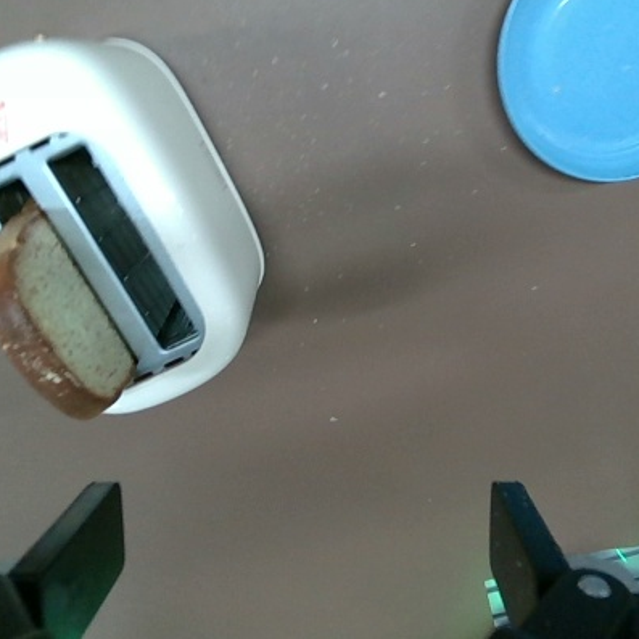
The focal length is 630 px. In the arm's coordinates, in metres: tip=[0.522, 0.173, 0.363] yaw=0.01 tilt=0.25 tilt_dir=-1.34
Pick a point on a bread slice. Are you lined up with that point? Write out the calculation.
Bread slice: at (44, 316)
Going straight down, the gripper lands at: (308, 188)
Error right in the picture ~ -0.131 m
Error up in the picture ~ -0.011 m
Picture right, in the arm's axes = (cos(yaw), sin(yaw)) = (cos(0.01), sin(0.01)) = (1.000, 0.010)
Picture up, in the arm's axes = (-sin(yaw), cos(yaw)) = (-0.010, 1.000)
Move = error right * picture right + error up * picture up = -0.131 * (1.000, 0.010) + (-0.011) * (-0.010, 1.000) = (-0.131, -0.012) m
Goal = tip + move = (0.522, 0.173) + (-0.131, -0.012) = (0.391, 0.161) m
Length of the move = sqrt((-0.131)**2 + (-0.012)**2) = 0.132 m
Lined up (within 0.02 m)? 0.132 >= 0.02, so no
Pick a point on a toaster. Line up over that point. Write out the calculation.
Toaster: at (82, 127)
Going straight down, the gripper lands at: (308, 188)
Error right in the picture ~ -0.119 m
Error up in the picture ~ 0.073 m
Picture right, in the arm's axes = (cos(yaw), sin(yaw)) = (cos(0.01), sin(0.01)) = (1.000, 0.010)
Picture up, in the arm's axes = (-sin(yaw), cos(yaw)) = (-0.010, 1.000)
Move = error right * picture right + error up * picture up = -0.119 * (1.000, 0.010) + 0.073 * (-0.010, 1.000) = (-0.120, 0.072) m
Goal = tip + move = (0.522, 0.173) + (-0.120, 0.072) = (0.402, 0.245) m
Length of the move = sqrt((-0.120)**2 + 0.072**2) = 0.140 m
Lined up to begin with (within 0.02 m)? 0.140 >= 0.02, so no
